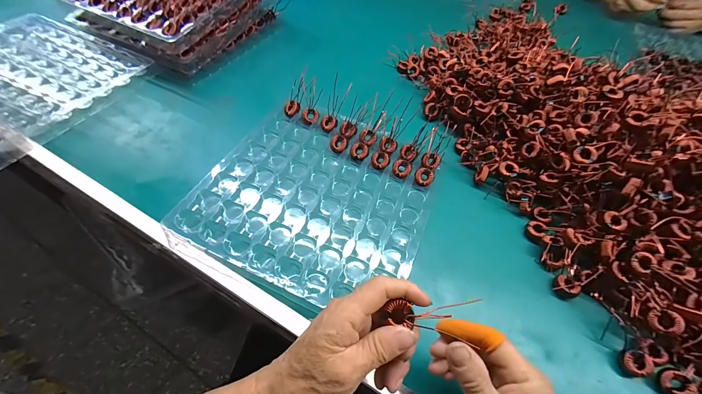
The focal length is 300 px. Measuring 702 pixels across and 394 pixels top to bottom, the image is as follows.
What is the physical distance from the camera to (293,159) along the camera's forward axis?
437 mm

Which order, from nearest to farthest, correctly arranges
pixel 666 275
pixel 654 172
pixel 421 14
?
pixel 666 275
pixel 654 172
pixel 421 14

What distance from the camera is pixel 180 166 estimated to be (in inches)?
16.85

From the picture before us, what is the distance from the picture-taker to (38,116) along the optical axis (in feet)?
1.43

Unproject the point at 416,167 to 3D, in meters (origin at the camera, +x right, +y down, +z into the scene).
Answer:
(0.097, -0.043, 0.438)

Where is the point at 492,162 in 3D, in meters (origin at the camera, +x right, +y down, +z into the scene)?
(0.211, -0.052, 0.444)

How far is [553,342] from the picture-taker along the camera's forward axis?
12.99 inches

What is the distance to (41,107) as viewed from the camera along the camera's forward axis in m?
0.44

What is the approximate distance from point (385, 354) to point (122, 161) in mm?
434

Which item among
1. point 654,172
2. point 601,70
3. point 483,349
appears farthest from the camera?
point 601,70

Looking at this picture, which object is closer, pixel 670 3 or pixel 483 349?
pixel 483 349

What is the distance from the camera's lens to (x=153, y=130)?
460mm

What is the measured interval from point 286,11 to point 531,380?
0.74m

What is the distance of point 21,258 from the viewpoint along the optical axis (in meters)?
0.98

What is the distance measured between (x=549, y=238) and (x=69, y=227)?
1.30 meters

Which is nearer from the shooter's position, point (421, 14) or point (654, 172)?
point (654, 172)

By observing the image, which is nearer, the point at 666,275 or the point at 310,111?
the point at 666,275

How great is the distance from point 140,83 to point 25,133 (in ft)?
0.55

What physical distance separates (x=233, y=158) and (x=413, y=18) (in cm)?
53.6

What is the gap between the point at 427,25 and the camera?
0.66 meters

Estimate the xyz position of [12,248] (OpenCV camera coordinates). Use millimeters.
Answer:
(-1121, 171, 987)

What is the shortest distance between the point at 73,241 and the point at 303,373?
1.14 m

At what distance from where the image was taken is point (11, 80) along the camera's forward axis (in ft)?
1.51
